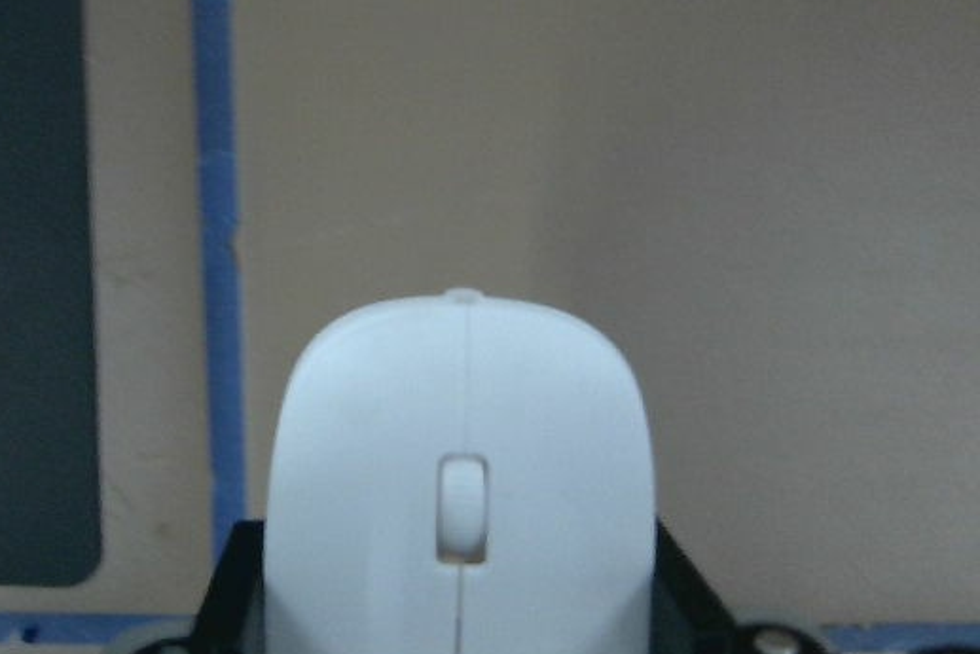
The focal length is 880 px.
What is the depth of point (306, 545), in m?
0.130
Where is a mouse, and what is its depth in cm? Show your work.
Position in the image: (459, 526)
Opposite edges: (270, 492), (653, 492)
Span in the image = 653 - 270 = 383 px
Real span: about 5.7 cm
Distance from the camera = focal length * real span / span in the image = 880 * 5.7 / 383 = 13.1 cm
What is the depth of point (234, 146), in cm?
23.0
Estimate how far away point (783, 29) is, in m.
0.227
